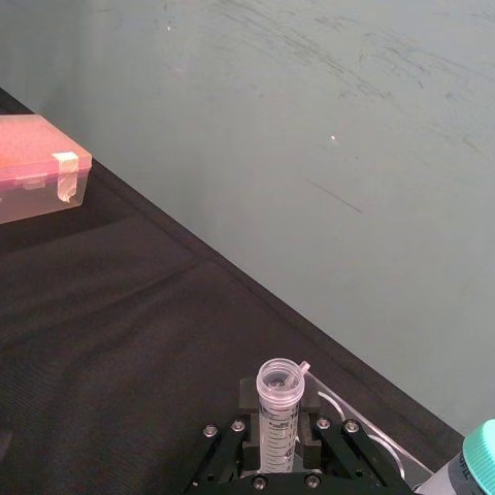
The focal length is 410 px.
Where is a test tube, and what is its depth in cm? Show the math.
Position in the image: (279, 378)
Opposite edges: (259, 413), (298, 419)
Apparent size = √((298 - 259)² + (419 - 413)²) = 39 px
Real size ≈ 1.4 cm
Distance from the camera = focal length × real size / apparent size = 410 × 1.4 / 39 = 14.7 cm
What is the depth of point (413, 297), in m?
0.671
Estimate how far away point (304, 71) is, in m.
0.644
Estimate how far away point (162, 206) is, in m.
0.902
